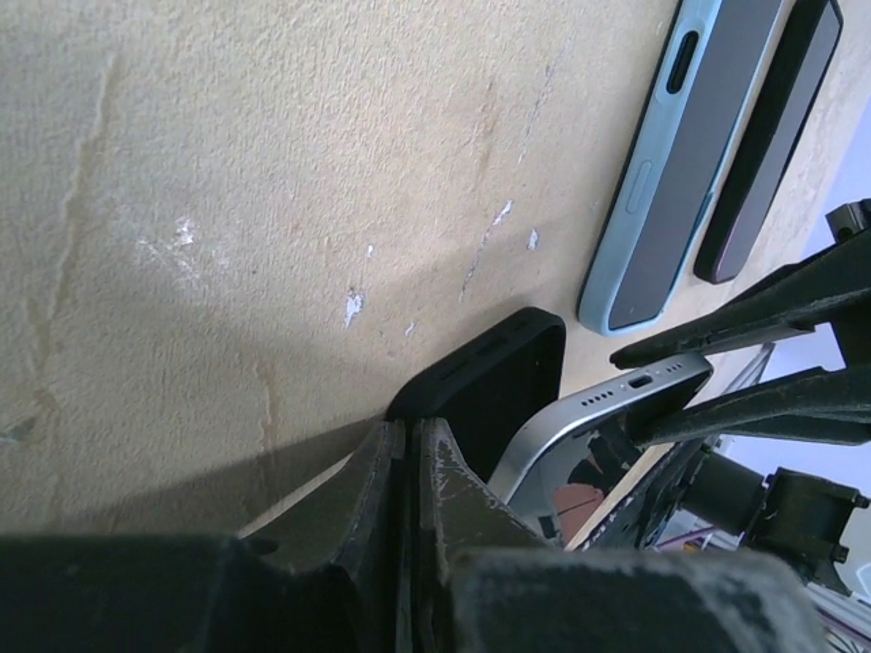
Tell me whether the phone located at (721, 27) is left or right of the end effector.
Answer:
right
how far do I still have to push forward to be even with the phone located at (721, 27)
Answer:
4.7 in
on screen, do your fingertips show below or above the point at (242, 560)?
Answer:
above
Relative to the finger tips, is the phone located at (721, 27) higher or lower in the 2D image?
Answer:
higher
